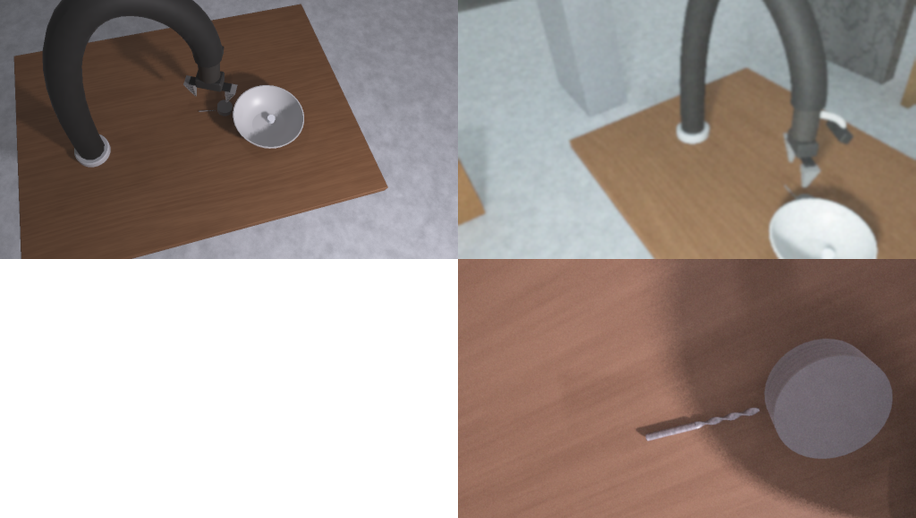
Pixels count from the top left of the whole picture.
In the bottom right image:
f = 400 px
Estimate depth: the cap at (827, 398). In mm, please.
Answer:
Approx. 144 millimetres.
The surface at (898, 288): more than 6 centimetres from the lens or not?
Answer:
Yep.
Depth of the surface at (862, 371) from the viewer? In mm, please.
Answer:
Approx. 140 millimetres.
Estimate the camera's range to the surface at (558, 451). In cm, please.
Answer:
Approx. 17.3 centimetres.
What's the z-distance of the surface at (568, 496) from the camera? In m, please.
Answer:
Approx. 0.184 metres.
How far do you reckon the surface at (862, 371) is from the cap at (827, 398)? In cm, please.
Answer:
Approx. 1.5 centimetres.
